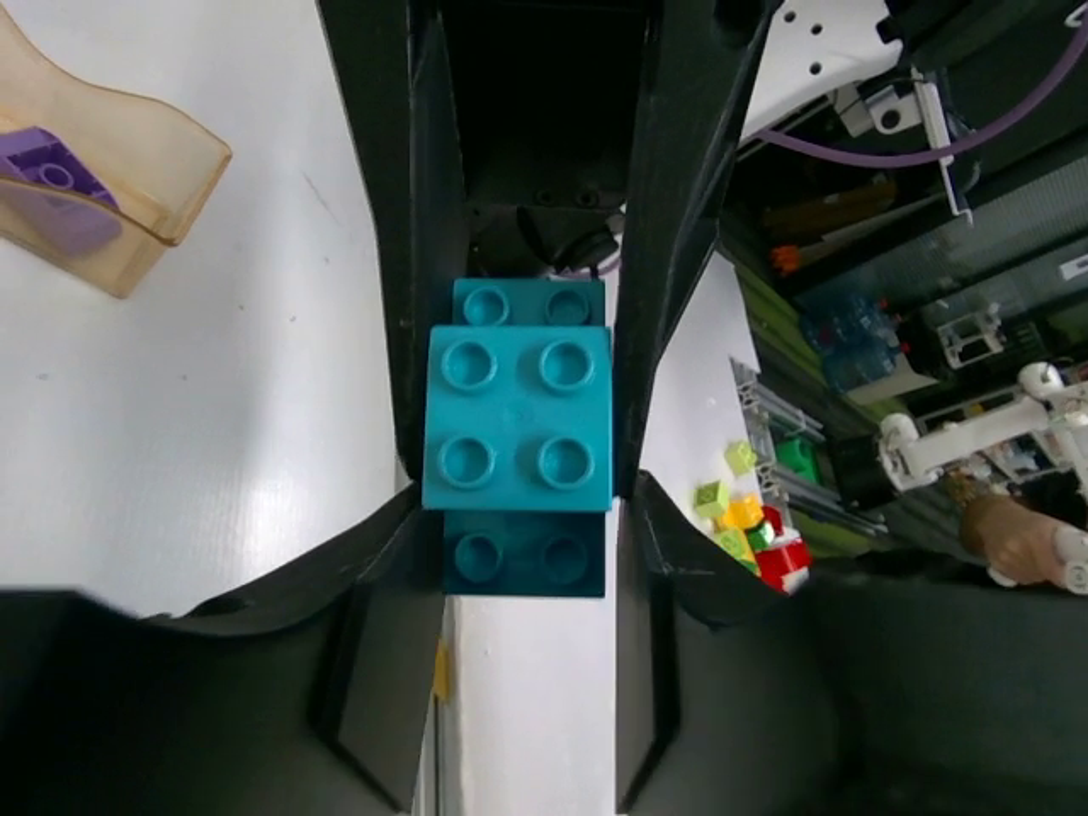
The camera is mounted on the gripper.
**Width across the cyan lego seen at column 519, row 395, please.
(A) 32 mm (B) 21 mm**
A

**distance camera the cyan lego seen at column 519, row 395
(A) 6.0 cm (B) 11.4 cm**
B

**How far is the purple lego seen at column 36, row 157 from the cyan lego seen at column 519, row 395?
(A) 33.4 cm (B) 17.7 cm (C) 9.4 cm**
A

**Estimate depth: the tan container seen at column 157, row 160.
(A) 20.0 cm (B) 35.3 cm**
B

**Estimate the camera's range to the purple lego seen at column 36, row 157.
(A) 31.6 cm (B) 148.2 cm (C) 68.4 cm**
A

